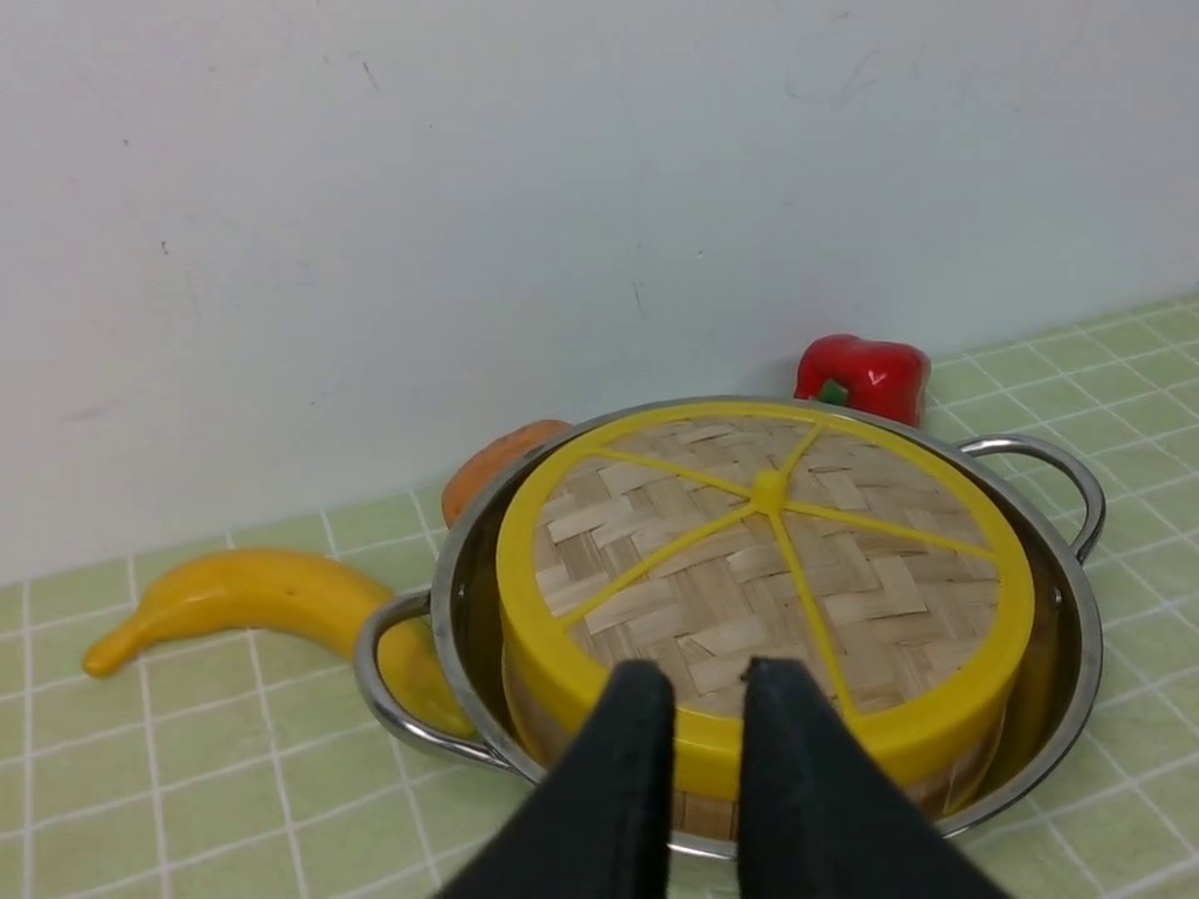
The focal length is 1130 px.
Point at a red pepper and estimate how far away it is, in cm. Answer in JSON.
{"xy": [862, 376], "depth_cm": 61.8}
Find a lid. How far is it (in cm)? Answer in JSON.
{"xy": [768, 563], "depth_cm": 42.6}
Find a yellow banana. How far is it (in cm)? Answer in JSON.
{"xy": [245, 599], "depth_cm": 51.0}
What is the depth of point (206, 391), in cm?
53.8
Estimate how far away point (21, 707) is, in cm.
48.6
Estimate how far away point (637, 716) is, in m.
0.099
